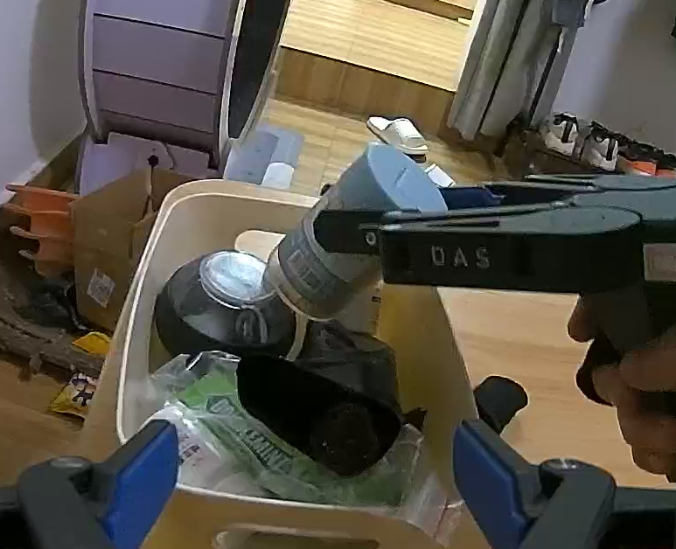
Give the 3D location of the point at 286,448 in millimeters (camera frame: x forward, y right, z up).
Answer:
(227, -18, -62)

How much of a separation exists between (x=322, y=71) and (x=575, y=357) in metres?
1.903

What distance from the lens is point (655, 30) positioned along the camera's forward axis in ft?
6.299

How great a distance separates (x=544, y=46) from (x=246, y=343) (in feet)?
6.057

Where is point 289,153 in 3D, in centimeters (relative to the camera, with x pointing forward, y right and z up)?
(181.4, -13.6, 34.0)

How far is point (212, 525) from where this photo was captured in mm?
211

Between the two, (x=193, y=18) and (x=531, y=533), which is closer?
(x=531, y=533)

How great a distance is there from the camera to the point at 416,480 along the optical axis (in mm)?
223

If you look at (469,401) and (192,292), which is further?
(192,292)

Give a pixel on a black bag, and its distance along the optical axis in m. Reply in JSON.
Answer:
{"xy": [325, 401], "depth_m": 0.220}

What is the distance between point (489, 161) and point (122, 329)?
200.2cm

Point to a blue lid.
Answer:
(395, 182)

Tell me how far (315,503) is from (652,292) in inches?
5.39

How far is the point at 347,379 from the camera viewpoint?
0.231 meters

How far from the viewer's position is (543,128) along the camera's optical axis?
1992 mm

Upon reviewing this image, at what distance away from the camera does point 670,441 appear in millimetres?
219

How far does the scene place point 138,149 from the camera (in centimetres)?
125.3

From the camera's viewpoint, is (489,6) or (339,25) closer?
(489,6)

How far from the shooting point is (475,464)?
12.4cm
